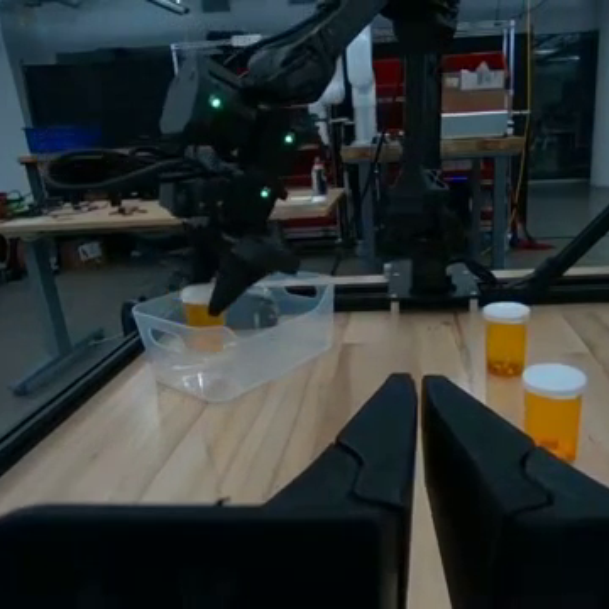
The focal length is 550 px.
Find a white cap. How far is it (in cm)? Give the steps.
Position in the image: (550, 379)
Edges: (523, 381), (586, 381)
Span in pixels = 586 - 523 = 63 px
Real span ≈ 4.5 cm
Distance = focal length * real span / span in pixels = 550 * 4.5 / 63 = 39.3 cm
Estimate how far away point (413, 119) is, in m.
0.699
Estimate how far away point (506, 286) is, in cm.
75.7
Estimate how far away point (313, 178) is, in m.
2.576
